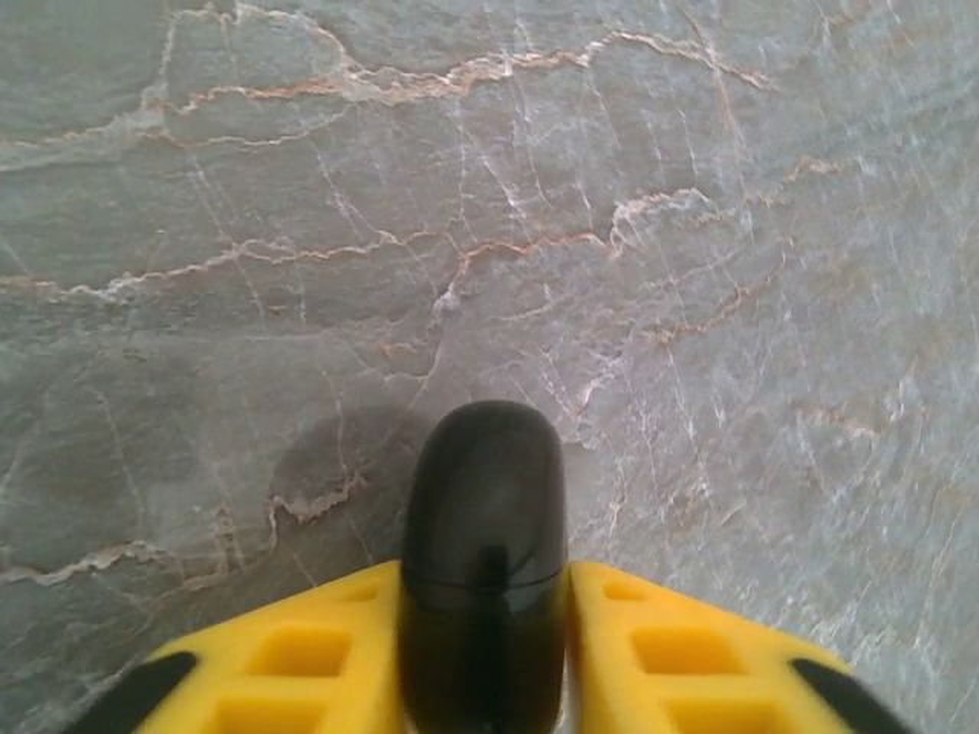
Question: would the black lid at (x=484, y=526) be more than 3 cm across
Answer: No.

